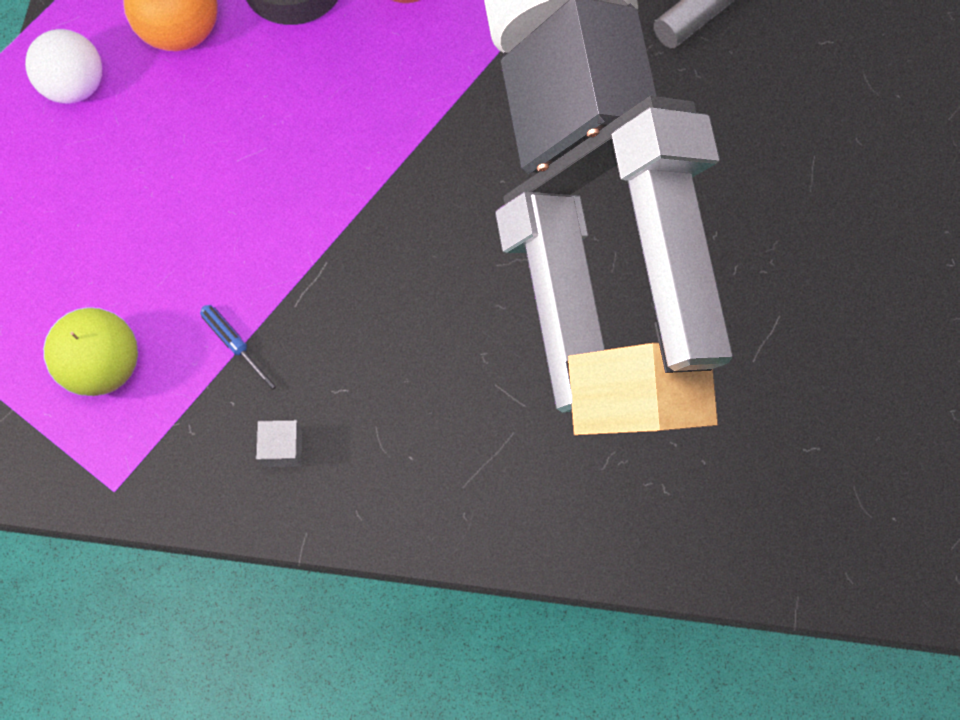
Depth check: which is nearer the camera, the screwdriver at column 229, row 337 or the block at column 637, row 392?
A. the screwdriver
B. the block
B. the block
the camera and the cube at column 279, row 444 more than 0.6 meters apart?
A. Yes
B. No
A. Yes
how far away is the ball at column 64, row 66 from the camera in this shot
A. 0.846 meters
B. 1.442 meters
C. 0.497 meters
A. 0.846 meters
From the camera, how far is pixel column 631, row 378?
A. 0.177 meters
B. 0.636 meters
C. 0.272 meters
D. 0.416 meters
D. 0.416 meters
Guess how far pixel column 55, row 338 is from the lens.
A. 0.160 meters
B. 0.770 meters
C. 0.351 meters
B. 0.770 meters
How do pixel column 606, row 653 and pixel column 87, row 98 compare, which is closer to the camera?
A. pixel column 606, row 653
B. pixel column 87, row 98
B. pixel column 87, row 98
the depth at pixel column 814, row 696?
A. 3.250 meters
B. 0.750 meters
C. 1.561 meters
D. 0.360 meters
C. 1.561 meters
